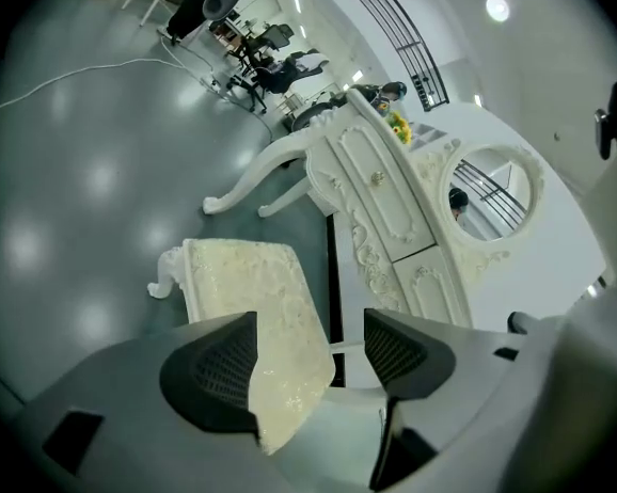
Looking at this photo, what's the depth of pixel (218, 176), in centimetres?
83.4 cm
Looking at this photo, what's the depth of pixel (380, 158), in centimetres?
33.9 cm
Looking at this photo, what's the depth of pixel (411, 197), in centimetres?
33.6 cm
Looking at this photo, what's the depth of pixel (375, 333), in centimetres?
7.6 cm
Looking at this photo, what's the depth of pixel (239, 136), in centimetres?
115.6 cm
Looking at this photo, what's the depth of pixel (417, 287), in centimetres?
34.1 cm
Report the depth value at pixel (430, 211). Give it in centimetres.
31.5 cm
